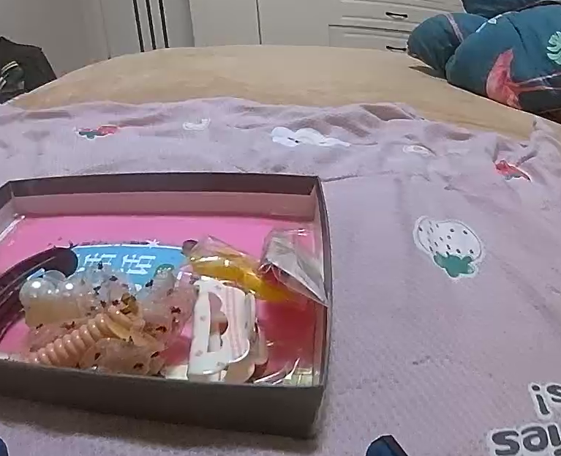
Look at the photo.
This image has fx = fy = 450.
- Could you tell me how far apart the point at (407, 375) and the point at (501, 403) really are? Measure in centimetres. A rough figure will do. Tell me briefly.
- Roughly 6 cm in a straight line.
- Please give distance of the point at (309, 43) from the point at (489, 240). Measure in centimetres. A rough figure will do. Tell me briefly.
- approx 243 cm
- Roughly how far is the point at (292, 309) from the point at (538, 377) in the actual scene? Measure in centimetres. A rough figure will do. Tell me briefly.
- Somewhere around 16 cm.
